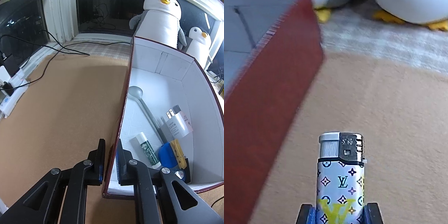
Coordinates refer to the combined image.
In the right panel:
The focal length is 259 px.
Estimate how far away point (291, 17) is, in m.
0.195
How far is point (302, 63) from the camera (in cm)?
24.3
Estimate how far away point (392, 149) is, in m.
0.236
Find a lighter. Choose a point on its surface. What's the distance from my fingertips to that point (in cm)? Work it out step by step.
Where the fingertips would meet: at (340, 216), depth ≈ 12.9 cm
Lighter: at (340, 210), depth ≈ 11.4 cm
Forward = object depth - fingertip depth = 11.4 - 12.9 = -1.5 cm
Right of the fingertips ≈ 0.0 cm
Down from the fingertips ≈ -0.7 cm
Straight-line distance = √(forward² + right² + down²) = √((-1.5)² + 0.0² + (-0.7)²) = 1.7 cm
